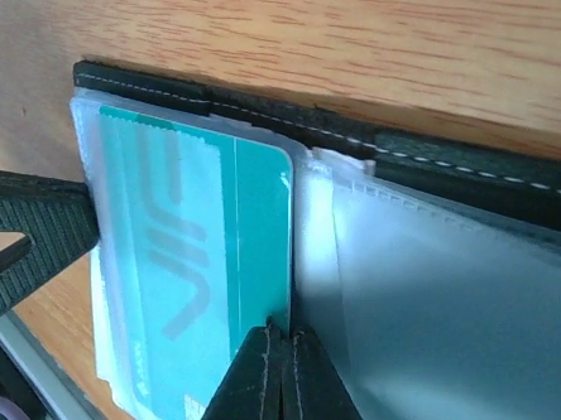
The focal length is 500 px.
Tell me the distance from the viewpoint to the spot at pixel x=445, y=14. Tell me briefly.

2.5 inches, roughly.

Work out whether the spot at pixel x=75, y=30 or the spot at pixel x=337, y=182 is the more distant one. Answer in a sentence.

The spot at pixel x=75, y=30 is more distant.

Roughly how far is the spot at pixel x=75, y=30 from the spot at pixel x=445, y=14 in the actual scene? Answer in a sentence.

I'd say 4.2 inches.

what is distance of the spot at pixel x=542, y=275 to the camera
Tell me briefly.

About 2.5 inches.

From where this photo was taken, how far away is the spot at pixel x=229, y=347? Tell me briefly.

About 4.2 inches from the camera.

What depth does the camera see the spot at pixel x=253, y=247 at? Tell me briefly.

Maybe 3.7 inches.

